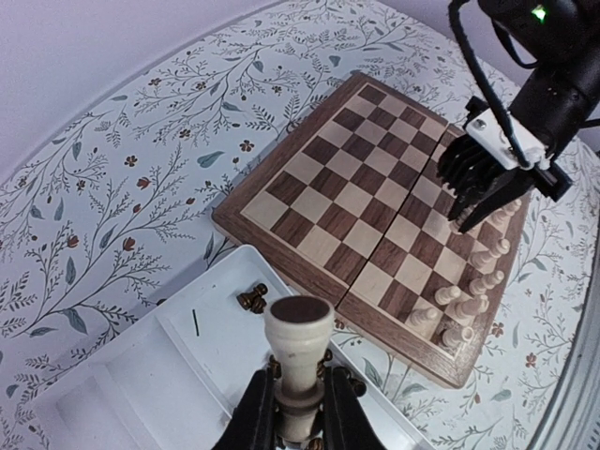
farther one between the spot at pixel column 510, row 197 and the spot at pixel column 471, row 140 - The spot at pixel column 510, row 197.
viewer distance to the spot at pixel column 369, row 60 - 18.0 inches.
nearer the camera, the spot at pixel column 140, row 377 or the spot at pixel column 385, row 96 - The spot at pixel column 140, row 377.
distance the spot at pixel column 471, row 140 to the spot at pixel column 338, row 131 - 8.0 inches.
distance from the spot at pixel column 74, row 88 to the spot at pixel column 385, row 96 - 17.4 inches.
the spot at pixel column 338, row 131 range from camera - 13.8 inches.
